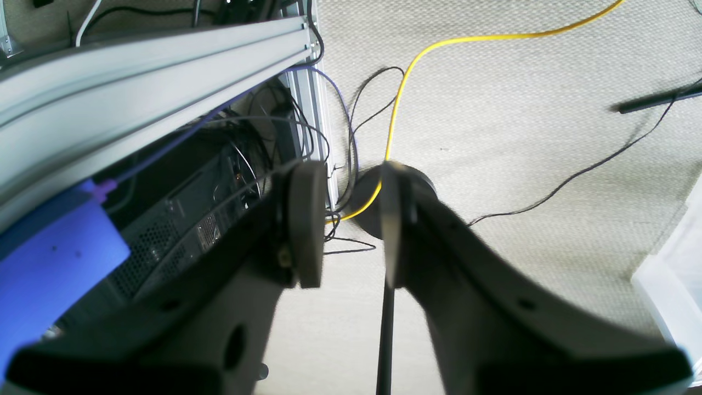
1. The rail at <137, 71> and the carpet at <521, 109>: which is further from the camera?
the carpet
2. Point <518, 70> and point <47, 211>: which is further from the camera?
point <518, 70>
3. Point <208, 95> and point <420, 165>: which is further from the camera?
point <420, 165>
